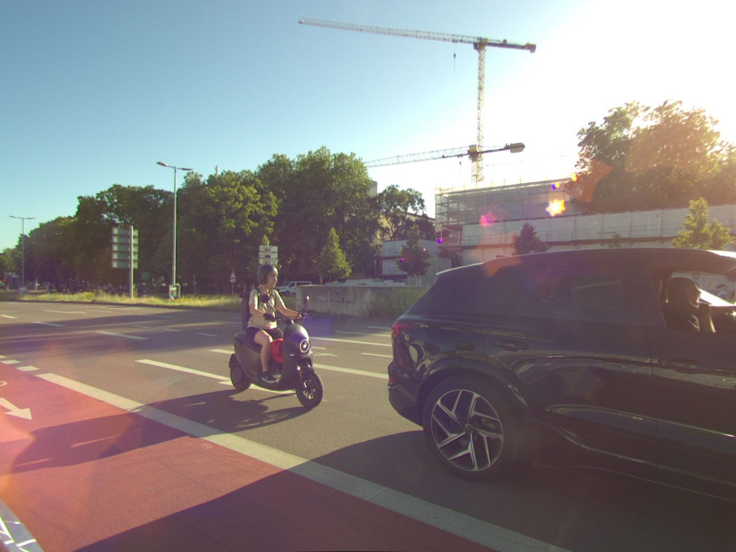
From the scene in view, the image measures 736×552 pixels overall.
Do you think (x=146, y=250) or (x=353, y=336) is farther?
(x=146, y=250)

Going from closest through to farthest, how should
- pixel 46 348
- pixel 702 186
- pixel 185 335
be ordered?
pixel 46 348, pixel 185 335, pixel 702 186

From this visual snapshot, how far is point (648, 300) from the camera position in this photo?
9.44ft

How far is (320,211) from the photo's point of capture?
251ft

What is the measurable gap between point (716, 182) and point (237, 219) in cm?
5649

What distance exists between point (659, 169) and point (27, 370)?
2327 inches

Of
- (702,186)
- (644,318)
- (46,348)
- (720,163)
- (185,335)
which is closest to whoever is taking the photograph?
(644,318)

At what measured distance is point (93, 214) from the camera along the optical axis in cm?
7775

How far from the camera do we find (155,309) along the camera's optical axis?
2448 cm

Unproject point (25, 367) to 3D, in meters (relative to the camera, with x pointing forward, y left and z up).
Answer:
(7.99, 6.12, -1.59)

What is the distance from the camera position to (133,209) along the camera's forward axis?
243 feet

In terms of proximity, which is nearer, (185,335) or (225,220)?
(185,335)

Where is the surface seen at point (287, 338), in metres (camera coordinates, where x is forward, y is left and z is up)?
(5.82, 1.03, -0.78)

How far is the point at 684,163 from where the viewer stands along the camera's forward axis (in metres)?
47.5

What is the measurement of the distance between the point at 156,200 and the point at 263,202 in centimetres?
2181

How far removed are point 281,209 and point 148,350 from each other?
203ft

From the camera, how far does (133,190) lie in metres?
73.2

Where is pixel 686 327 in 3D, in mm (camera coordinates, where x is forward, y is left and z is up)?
(2706, -1826, -285)

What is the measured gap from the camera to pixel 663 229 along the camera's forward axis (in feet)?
138

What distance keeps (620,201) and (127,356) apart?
54.4 m

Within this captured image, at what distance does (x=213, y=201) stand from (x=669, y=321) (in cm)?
6416

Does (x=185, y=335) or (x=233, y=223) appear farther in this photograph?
(x=233, y=223)

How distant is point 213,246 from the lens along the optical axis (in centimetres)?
6754
